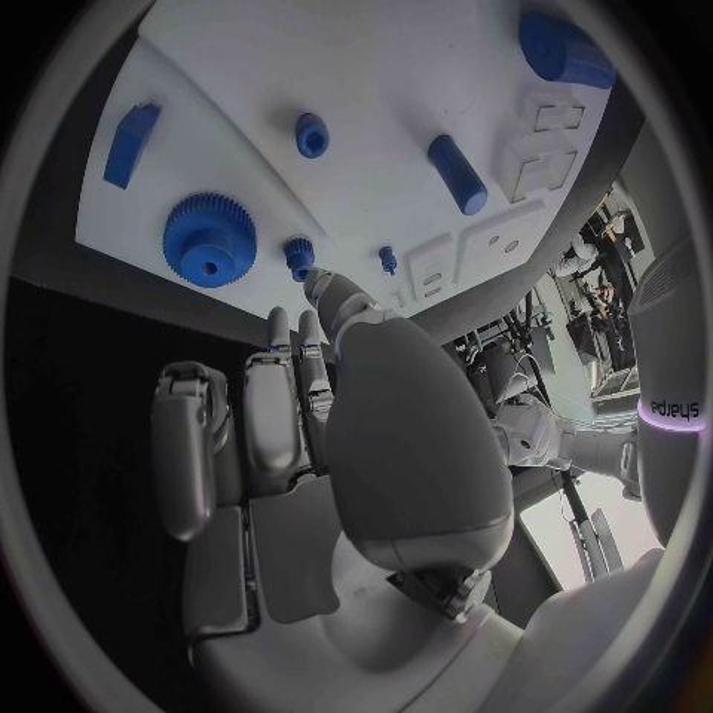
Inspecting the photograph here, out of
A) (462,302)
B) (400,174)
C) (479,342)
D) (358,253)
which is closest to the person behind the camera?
(400,174)

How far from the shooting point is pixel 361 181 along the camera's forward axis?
0.308 feet

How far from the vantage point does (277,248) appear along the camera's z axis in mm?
127

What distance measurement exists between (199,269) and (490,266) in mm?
333

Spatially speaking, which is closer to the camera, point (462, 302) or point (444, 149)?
point (444, 149)

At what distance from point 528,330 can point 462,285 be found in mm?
727

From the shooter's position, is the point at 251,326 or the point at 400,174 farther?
the point at 251,326

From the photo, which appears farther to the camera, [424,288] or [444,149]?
[424,288]

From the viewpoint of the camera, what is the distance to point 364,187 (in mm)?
98

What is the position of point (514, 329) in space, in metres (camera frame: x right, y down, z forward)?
(0.748, -0.099, 0.732)

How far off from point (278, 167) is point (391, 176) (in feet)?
0.200

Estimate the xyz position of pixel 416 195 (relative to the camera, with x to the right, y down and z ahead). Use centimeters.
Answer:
(4.3, -8.4, 11.0)

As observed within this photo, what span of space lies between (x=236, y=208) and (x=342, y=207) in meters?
0.061

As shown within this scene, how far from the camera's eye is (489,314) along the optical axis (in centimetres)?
52.1

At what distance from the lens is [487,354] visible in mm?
1456

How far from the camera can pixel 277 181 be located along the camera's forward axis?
0.088 m

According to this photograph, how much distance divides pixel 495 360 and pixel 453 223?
1.678m

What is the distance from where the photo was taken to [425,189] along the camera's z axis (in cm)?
10.7

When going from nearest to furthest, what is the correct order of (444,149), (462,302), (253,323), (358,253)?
(444,149) < (358,253) < (253,323) < (462,302)

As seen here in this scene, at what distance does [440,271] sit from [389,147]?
0.163 metres

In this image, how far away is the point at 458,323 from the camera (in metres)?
0.499

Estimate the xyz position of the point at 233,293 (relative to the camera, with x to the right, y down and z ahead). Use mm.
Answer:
(-98, -42, 147)

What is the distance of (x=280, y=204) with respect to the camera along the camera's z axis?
9.9cm
